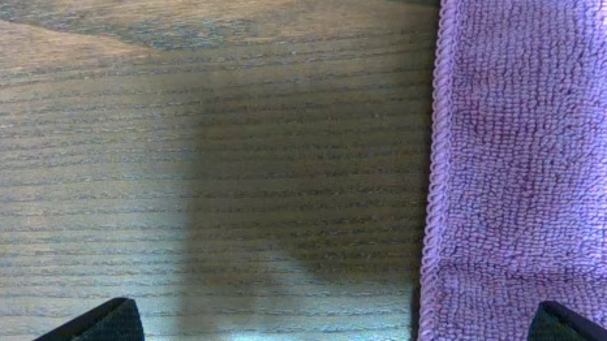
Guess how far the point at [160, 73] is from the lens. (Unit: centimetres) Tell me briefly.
The estimated depth of the point at [160, 73] from the camera is 12.4 centimetres.
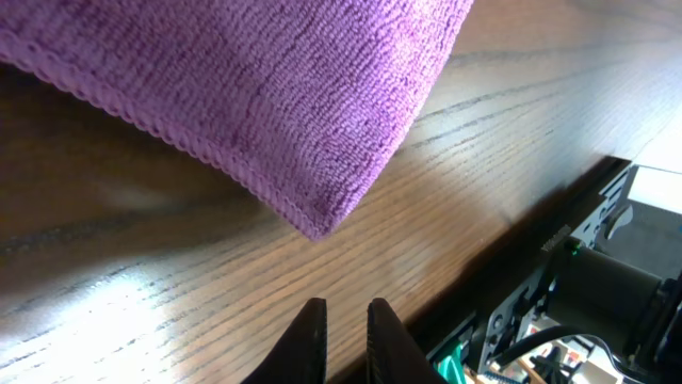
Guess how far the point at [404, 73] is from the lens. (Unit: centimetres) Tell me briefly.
The estimated depth of the point at [404, 73] from the camera is 10.2 centimetres.
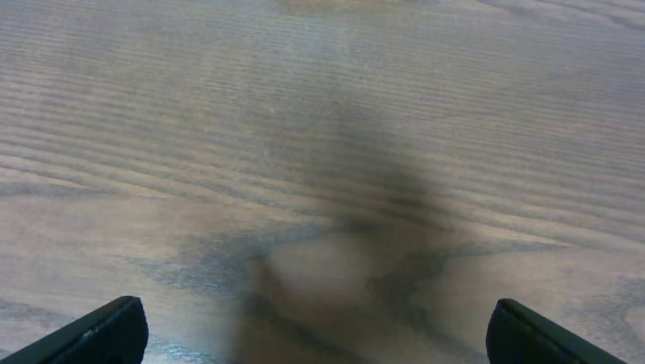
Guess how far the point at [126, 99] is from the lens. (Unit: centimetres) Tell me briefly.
The estimated depth of the point at [126, 99] from the camera is 22.9 centimetres.
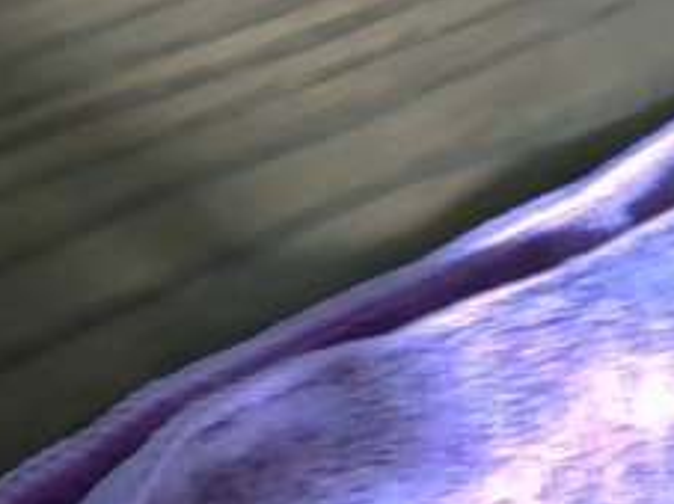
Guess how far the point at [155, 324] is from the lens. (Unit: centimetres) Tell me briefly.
The estimated depth of the point at [155, 324] from the camera is 13.3 centimetres.
